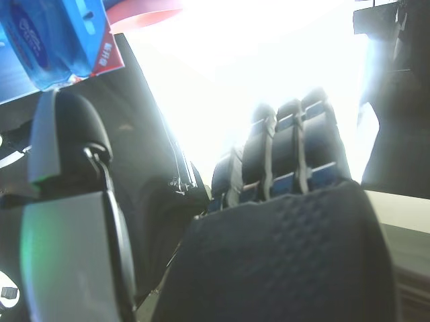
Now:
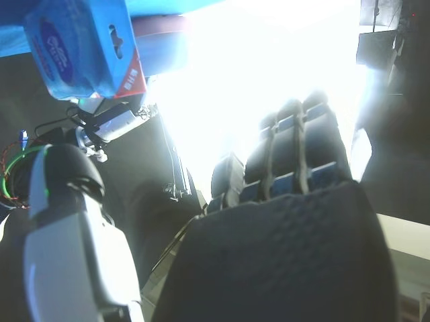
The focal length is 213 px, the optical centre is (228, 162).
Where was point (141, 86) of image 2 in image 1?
[117, 61]
